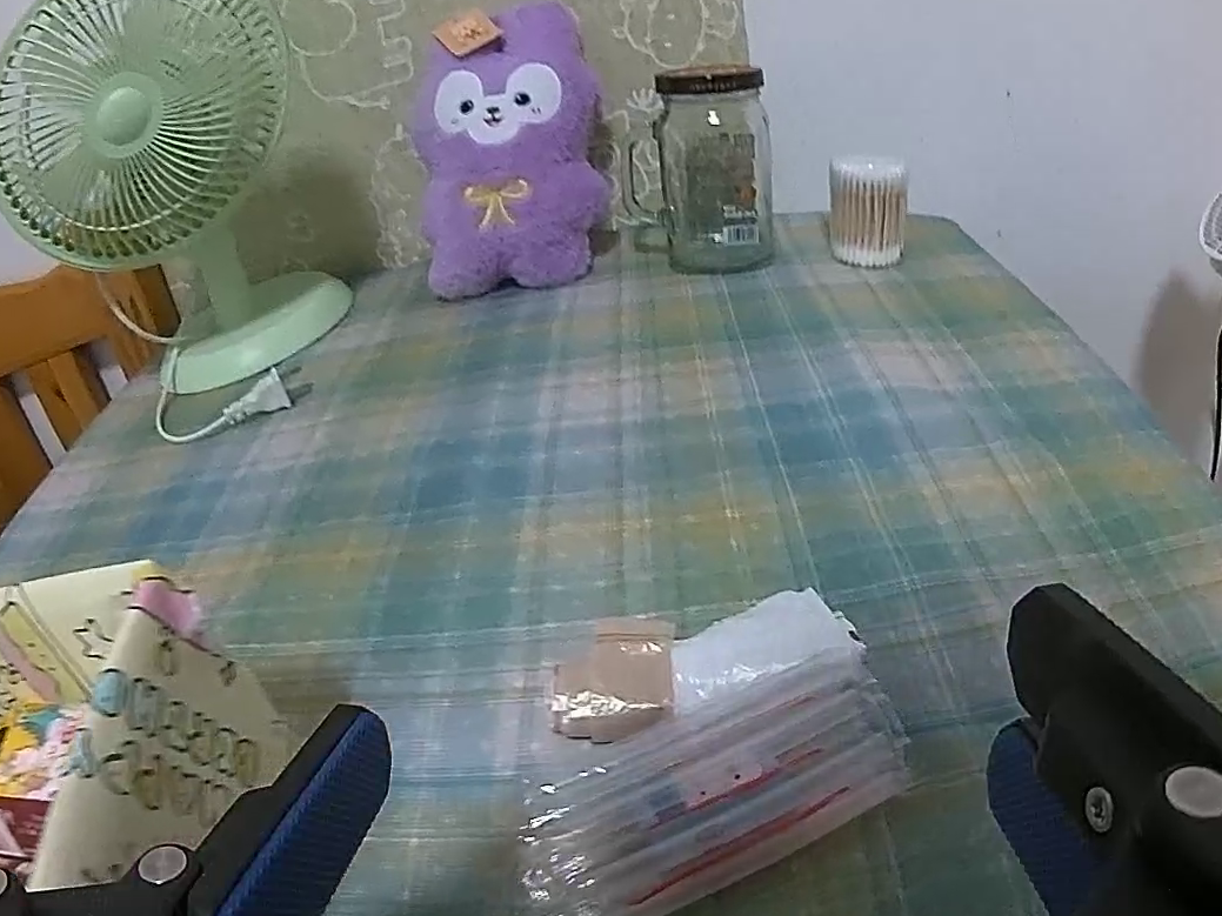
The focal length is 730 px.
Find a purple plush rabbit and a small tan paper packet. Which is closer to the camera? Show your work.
Purple plush rabbit: at (507, 155), depth ≈ 43.8 cm
Small tan paper packet: at (615, 681), depth ≈ 20.7 cm
Comparison: 20.7 < 43.8
Closer to the camera: small tan paper packet
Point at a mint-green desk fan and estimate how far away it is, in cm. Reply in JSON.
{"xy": [142, 120], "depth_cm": 28.6}
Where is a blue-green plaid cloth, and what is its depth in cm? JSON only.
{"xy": [678, 414], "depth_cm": 34.7}
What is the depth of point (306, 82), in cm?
46.4
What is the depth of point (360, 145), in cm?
50.6
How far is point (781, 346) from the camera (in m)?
0.39
